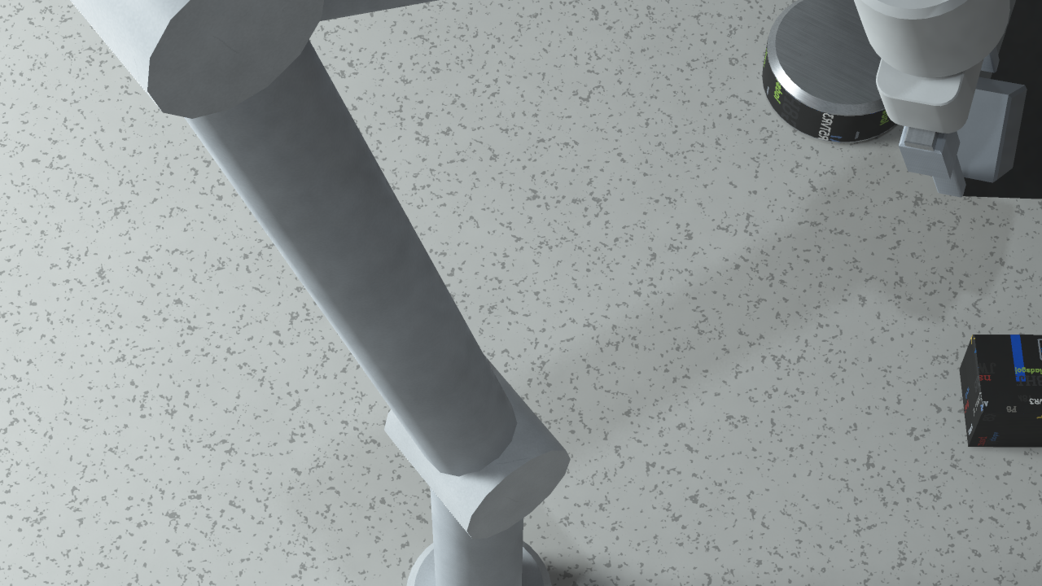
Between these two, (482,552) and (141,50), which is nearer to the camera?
(141,50)

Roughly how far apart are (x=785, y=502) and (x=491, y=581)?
19.3cm

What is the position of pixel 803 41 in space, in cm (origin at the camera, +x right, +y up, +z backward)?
(15.5, 13.9, -123.9)

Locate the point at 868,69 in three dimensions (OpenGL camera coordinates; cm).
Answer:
(19.0, 12.2, -123.0)

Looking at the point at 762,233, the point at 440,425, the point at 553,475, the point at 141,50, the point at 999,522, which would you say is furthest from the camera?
the point at 762,233

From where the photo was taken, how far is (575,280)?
3.940ft

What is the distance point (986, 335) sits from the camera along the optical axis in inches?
44.96

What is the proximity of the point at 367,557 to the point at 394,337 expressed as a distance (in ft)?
1.221

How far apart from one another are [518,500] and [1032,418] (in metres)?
0.323

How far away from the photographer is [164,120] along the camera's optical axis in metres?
1.250

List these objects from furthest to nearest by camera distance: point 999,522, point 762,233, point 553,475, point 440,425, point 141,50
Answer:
point 762,233 > point 999,522 > point 553,475 > point 440,425 > point 141,50

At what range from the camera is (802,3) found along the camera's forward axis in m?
1.252

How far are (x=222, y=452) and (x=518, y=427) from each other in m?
0.278

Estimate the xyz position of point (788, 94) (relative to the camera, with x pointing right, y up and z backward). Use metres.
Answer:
(0.146, 0.108, -1.228)

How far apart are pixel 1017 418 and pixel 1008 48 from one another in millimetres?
184

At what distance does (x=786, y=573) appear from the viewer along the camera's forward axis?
1.117m

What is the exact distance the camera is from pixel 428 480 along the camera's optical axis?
0.927 metres

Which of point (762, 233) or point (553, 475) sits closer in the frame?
point (553, 475)

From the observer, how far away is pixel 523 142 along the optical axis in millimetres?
1245

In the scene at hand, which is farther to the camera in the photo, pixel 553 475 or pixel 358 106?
pixel 358 106

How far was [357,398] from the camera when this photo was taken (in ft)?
3.818

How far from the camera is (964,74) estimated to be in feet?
2.978
